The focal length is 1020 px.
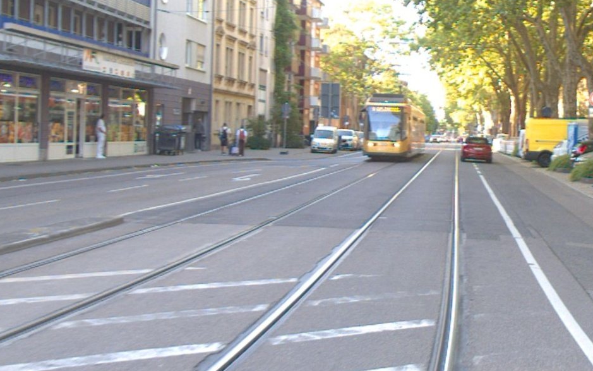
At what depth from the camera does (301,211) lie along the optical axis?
1982 centimetres

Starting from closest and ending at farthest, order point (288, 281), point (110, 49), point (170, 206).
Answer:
point (288, 281), point (170, 206), point (110, 49)

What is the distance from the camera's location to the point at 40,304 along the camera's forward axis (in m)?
9.18

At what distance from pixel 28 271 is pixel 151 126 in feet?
132

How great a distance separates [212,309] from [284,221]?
8.62 metres

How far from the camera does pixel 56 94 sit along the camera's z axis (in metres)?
39.5

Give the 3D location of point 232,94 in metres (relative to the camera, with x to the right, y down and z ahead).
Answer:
(-4.27, -5.78, 68.18)

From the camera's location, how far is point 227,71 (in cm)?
6788

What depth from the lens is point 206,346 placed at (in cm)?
744

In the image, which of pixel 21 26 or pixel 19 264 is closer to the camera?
pixel 19 264

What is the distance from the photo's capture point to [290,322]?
837cm

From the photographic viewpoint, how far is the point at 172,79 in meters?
54.6

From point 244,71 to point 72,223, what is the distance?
184ft

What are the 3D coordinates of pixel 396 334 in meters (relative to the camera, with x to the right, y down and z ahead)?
(0.77, 1.09, 7.88)

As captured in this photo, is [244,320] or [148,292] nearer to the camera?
[244,320]

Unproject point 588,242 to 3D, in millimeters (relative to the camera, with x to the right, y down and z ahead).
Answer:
(4551, 856, 15664)

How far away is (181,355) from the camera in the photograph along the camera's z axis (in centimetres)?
711

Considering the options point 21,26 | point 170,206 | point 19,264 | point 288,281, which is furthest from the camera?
point 21,26

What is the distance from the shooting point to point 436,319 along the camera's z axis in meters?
8.54

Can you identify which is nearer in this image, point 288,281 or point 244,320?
point 244,320

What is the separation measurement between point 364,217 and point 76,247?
6.69 metres

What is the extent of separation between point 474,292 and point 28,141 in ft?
96.7

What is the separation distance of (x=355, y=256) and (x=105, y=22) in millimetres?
38722
